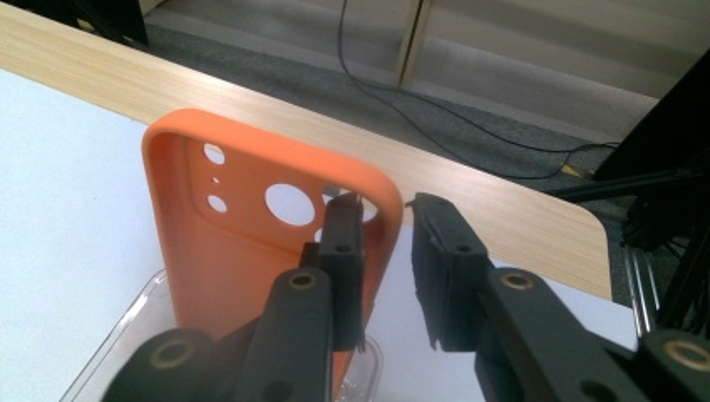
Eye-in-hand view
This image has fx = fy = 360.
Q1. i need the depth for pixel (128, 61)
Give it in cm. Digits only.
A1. 37.1

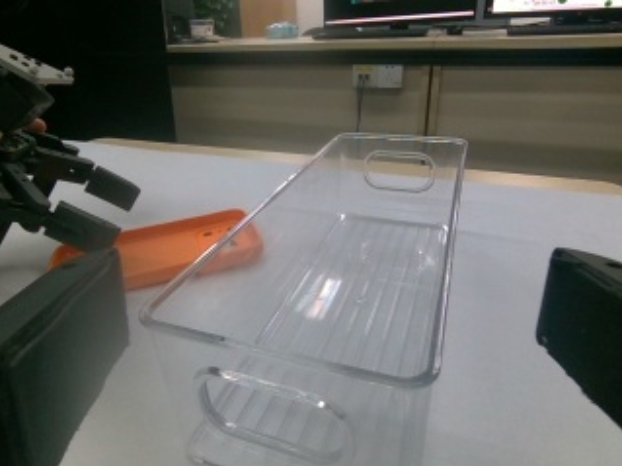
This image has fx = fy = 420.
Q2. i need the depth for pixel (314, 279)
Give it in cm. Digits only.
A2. 29.0

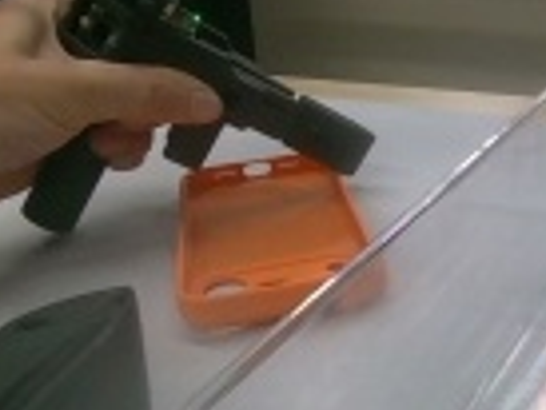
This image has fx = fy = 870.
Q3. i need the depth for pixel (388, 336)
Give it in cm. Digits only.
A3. 20.9

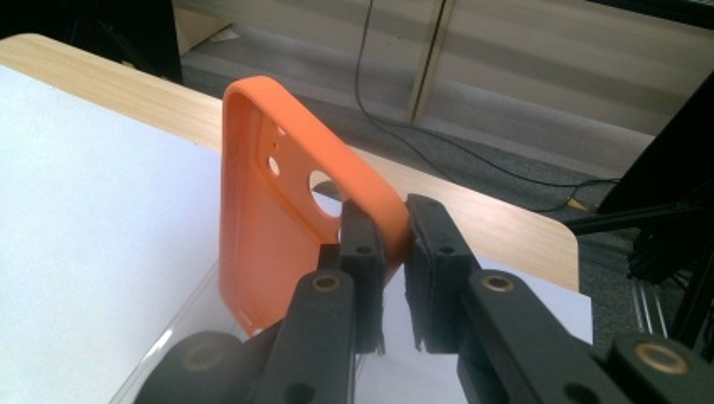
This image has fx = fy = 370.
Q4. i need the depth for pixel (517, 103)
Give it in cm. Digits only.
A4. 145.7

